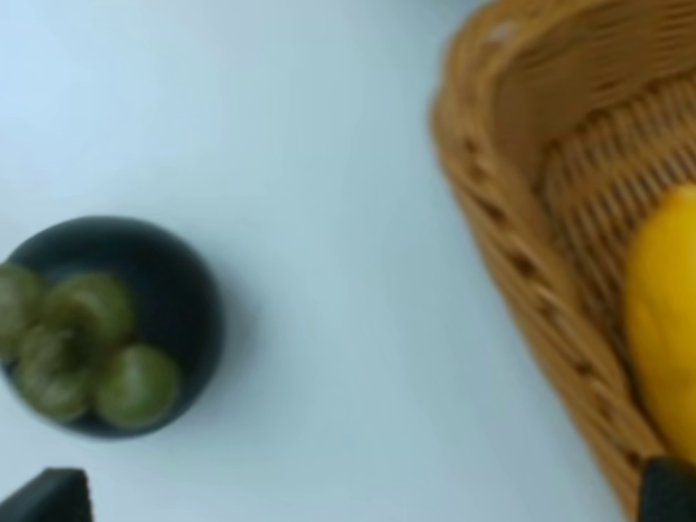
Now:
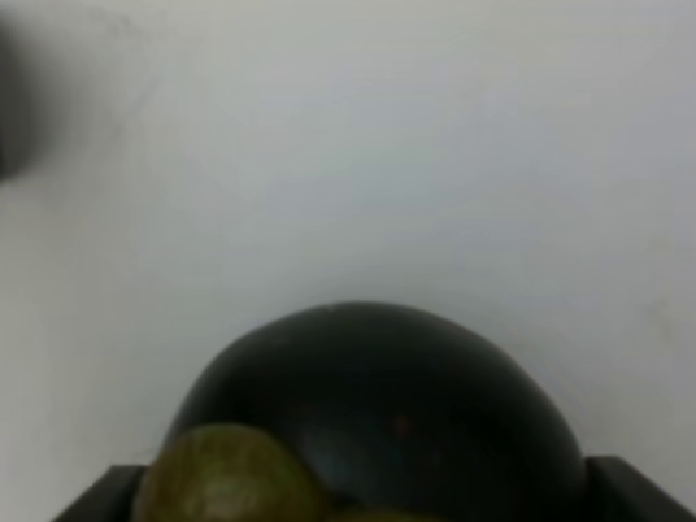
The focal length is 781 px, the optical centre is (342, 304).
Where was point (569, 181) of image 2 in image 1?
[210, 147]
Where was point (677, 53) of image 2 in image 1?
[246, 64]
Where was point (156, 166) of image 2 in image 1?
out of view
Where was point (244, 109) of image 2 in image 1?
[10, 157]
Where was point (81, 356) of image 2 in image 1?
out of view
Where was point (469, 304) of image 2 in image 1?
[175, 232]
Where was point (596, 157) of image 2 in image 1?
[221, 131]
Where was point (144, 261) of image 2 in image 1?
out of view
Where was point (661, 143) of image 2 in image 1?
[255, 114]
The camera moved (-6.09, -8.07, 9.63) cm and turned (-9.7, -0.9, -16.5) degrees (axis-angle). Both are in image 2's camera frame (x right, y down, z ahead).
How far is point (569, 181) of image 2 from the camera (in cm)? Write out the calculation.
Same point in image 1: (210, 147)
Lens distortion: small
Without the rotation = (210, 147) rotated by (9.7, 0.9, 16.5) degrees = (288, -26)
Parallax in x = 288 − 569 = -281 px
Pixels from centre = 288 − 342 = -54 px
Depth = (focal length × move right − pixels from centre × move ahead) ÷ parallax = (781 × (-6.09) − (-54) × 9.63) ÷ (-281) = (-4756.29 − (-520.02)) ÷ (-281) = -4236.27 ÷ (-281) = 15.1 cm
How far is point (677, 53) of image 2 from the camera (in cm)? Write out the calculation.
Same point in image 1: (246, 64)
Lens distortion: small
Without the rotation = (246, 64) rotated by (9.7, 0.9, 16.5) degrees = (349, -106)
Parallax in x = 349 − 677 = -328 px
Pixels from centre = 349 − 342 = 7 px
Depth = (focal length × move right − pixels from centre × move ahead) ÷ parallax = (781 × (-6.09) − 7 × 9.63) ÷ (-328) = (-4756.29 − 67.41) ÷ (-328) = -4823.7 ÷ (-328) = 14.7 cm
